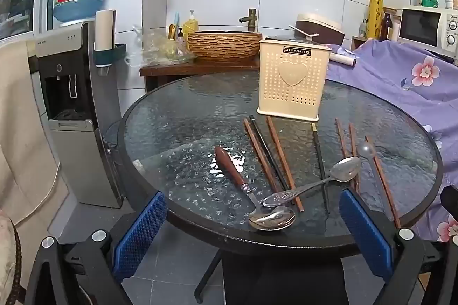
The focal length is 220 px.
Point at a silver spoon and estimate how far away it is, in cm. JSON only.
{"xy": [346, 168], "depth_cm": 28.1}
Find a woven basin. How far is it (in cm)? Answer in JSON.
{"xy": [218, 45], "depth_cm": 91.1}
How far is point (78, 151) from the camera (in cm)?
76.6
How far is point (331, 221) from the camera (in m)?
0.213
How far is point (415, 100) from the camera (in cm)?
71.0
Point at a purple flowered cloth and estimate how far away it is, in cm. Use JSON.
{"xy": [401, 72], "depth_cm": 86.5}
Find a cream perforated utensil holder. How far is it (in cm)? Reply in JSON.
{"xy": [292, 67], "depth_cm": 40.5}
